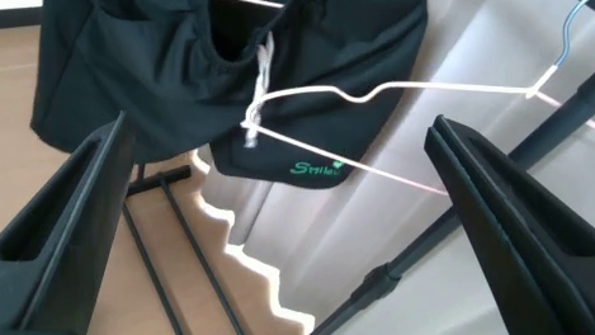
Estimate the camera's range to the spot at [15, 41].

Approximately 63.7 in.

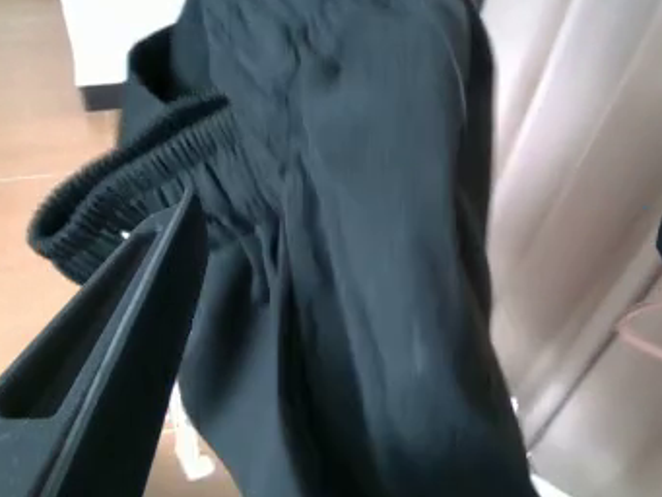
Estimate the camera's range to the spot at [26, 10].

Approximately 88.4 in.

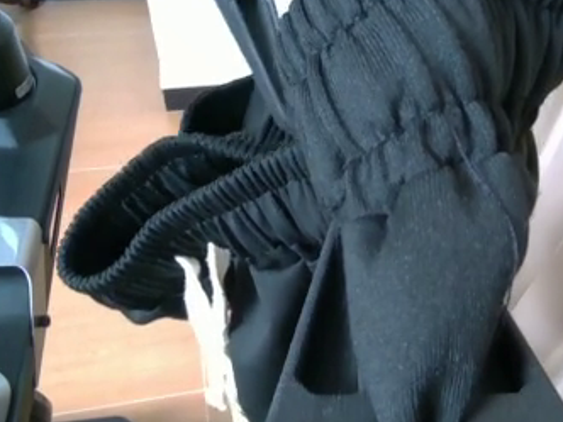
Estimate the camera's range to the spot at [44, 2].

Approximately 98.2 in.

